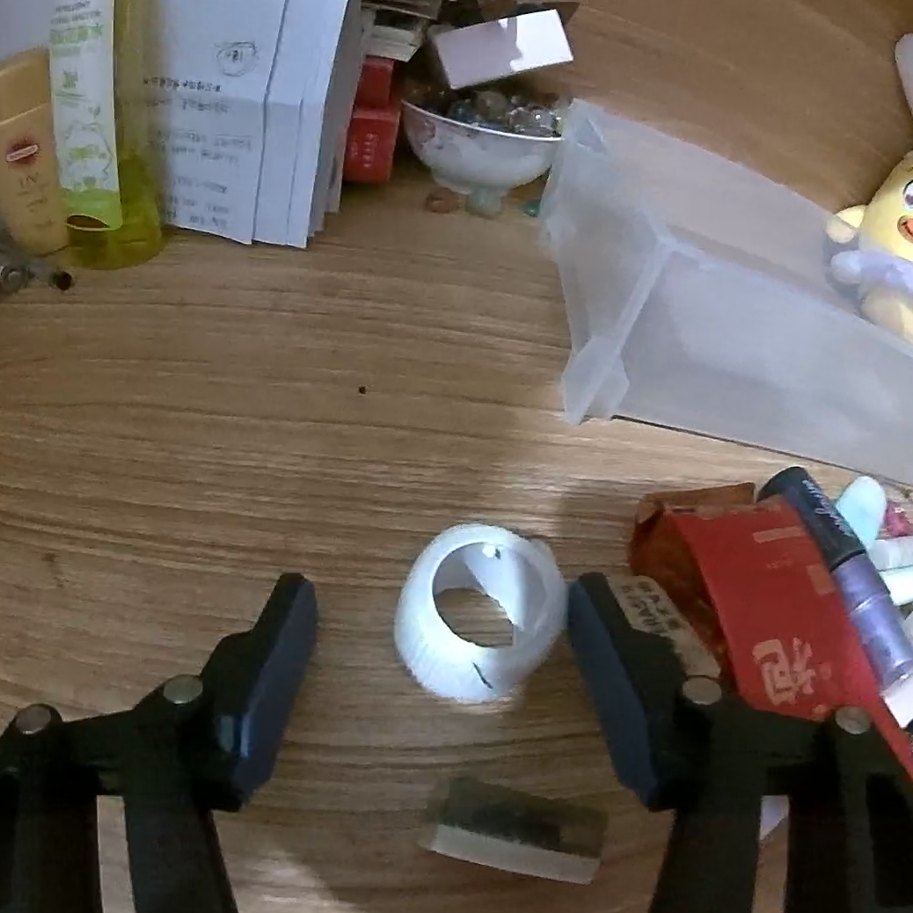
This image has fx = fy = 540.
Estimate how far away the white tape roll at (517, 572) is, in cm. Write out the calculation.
Physical span ≈ 3.6 cm
Edge pixels: (403, 589), (554, 640)
Span in the image = √((554 − 403)² + (640 − 589)²) = 159 px
Depth = focal length × physical span / span in the image = 540 × 3.6 / 159 = 12.2 cm
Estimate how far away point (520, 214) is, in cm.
29.4
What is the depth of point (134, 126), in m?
0.170
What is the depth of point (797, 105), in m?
0.291
